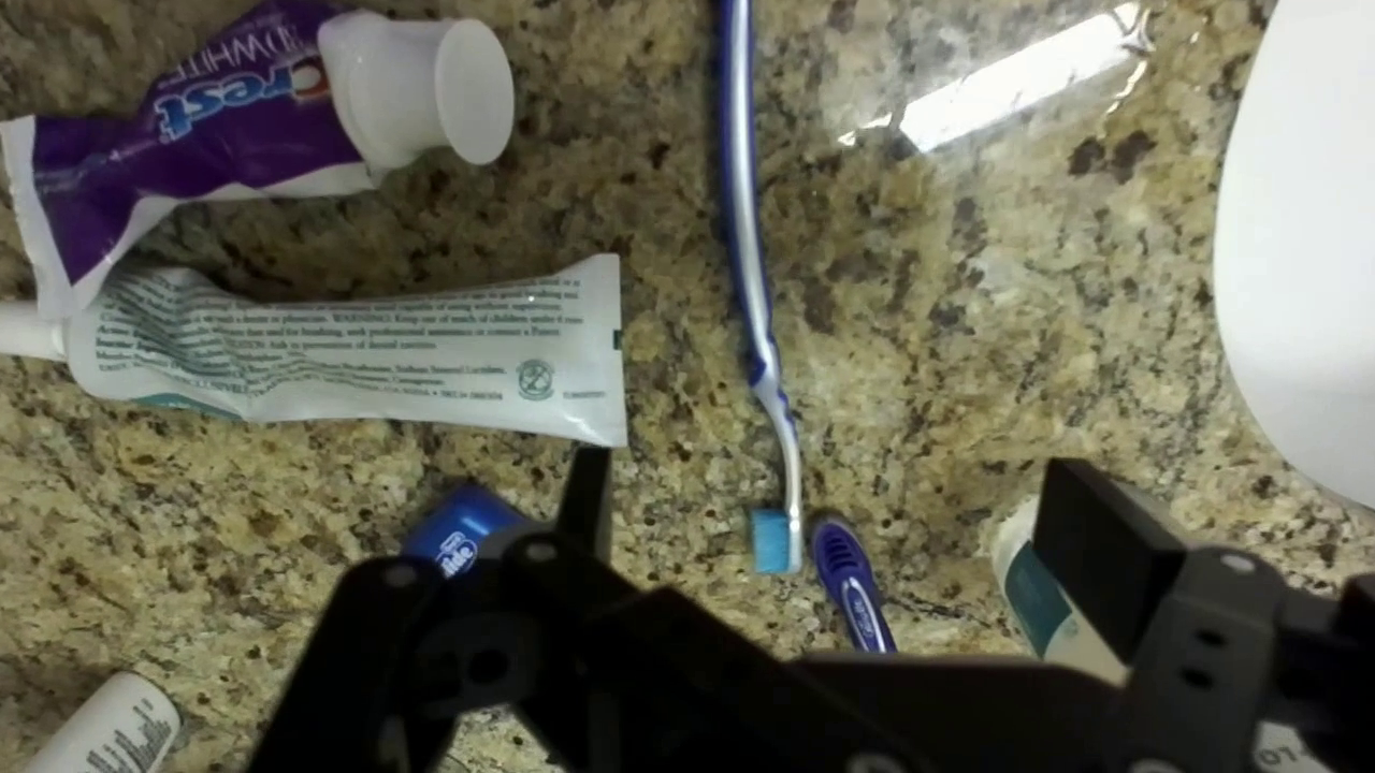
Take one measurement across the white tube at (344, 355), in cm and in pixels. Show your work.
Physical size ≈ 14.0 cm
Edges: (69, 362), (618, 349)
Size in pixels = √((618 − 69)² + (362 − 349)²) = 549 px
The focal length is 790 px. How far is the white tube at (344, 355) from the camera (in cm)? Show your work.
Distance from the camera = focal length × physical size ÷ size in pixels = 790 × 14.0 ÷ 549 = 20.1 cm
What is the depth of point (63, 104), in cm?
20.5
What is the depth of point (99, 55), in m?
0.199
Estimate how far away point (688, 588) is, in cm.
28.1
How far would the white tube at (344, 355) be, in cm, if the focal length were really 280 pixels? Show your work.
Distance from the camera = focal length × physical size ÷ size in pixels = 280 × 14.0 ÷ 549 = 7.1 cm
